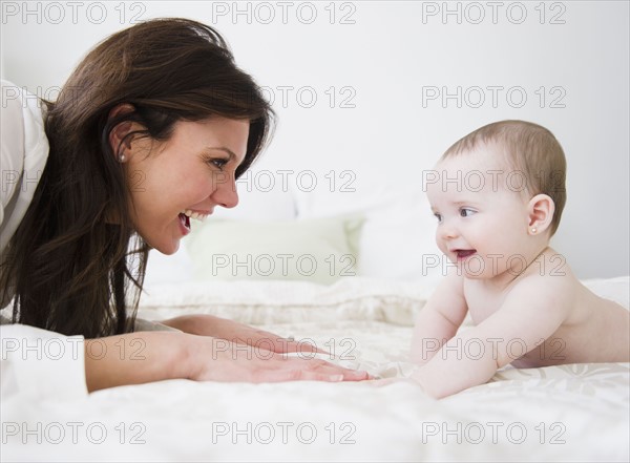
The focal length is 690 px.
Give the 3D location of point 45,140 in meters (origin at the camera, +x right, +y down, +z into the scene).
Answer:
(-0.42, -0.14, 1.07)

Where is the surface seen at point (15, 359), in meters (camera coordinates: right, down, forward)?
(-0.33, 0.14, 0.76)

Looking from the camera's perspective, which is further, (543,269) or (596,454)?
(543,269)

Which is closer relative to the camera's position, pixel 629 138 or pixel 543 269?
pixel 543 269

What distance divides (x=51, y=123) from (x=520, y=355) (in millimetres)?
841

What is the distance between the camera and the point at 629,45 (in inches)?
119

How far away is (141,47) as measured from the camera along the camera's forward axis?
113 cm

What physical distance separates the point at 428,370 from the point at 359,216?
178 cm

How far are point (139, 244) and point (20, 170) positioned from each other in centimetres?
45

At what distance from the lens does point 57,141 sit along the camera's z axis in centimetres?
112

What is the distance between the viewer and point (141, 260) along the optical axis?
4.58 feet

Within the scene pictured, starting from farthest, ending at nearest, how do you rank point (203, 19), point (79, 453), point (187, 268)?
point (203, 19)
point (187, 268)
point (79, 453)

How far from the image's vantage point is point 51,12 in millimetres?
2986

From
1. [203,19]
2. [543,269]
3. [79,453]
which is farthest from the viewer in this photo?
[203,19]

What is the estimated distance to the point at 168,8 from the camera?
298 cm

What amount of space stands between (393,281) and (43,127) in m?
1.09

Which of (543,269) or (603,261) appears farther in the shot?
(603,261)

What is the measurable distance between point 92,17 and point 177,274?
4.26 feet

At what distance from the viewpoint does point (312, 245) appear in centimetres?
235

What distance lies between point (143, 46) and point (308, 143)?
6.40ft

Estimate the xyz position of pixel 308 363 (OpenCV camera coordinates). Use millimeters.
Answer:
(-9, 181, 938)

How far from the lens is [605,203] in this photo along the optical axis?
3082 mm

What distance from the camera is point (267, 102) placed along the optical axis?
1260 mm
